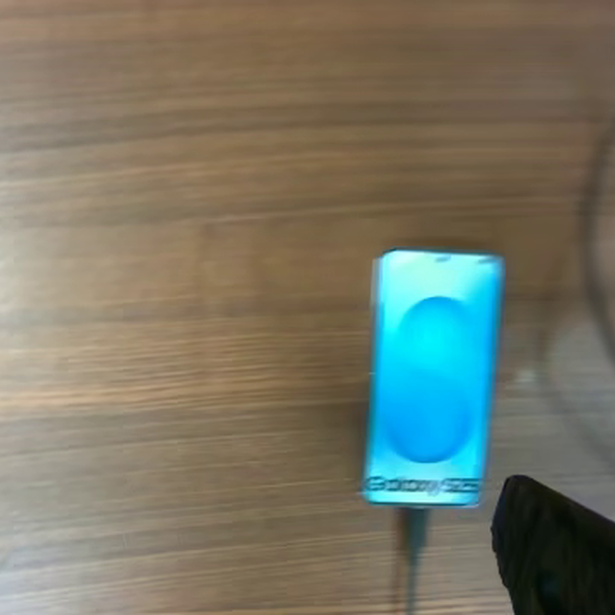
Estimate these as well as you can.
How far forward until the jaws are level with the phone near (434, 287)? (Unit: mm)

Approx. 208 millimeters.

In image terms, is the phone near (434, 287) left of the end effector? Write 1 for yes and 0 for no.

0

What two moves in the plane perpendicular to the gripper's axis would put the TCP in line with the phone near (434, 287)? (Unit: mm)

111 millimeters right, 51 millimeters down.

